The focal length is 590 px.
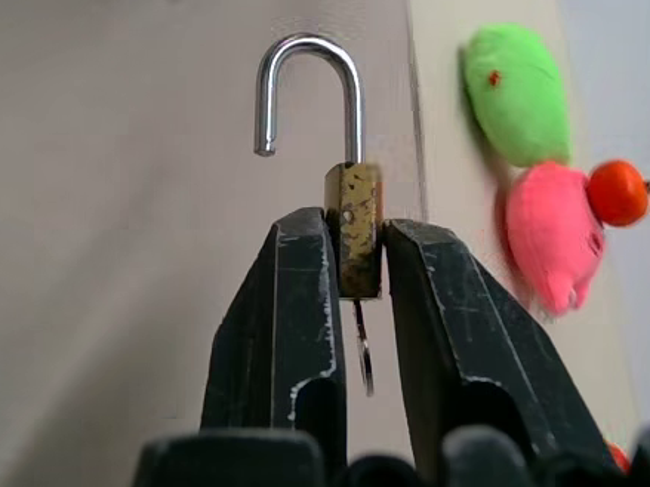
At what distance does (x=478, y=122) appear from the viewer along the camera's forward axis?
0.355 meters

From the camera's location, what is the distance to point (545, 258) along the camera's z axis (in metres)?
0.342

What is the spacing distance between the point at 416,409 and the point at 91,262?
0.088 m

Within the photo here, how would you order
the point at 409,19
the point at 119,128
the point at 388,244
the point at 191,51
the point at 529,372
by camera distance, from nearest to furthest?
the point at 529,372
the point at 388,244
the point at 119,128
the point at 191,51
the point at 409,19

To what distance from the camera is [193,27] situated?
0.579 ft

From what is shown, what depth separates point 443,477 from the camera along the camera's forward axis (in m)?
0.055

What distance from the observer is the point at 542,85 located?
354mm

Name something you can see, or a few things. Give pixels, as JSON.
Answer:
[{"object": "slim silver key", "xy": [364, 350]}]

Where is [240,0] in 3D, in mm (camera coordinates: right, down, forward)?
(-29, -84, 197)

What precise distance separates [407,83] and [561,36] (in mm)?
467

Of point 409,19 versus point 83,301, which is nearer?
point 83,301

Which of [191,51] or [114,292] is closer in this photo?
[114,292]

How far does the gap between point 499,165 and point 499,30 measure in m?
0.087

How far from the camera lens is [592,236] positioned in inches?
14.11

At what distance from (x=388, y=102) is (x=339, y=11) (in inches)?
1.93

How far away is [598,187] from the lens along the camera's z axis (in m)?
0.352

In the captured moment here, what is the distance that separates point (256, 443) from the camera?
0.058 meters

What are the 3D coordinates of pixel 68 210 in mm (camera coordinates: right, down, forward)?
(-58, -7, 132)
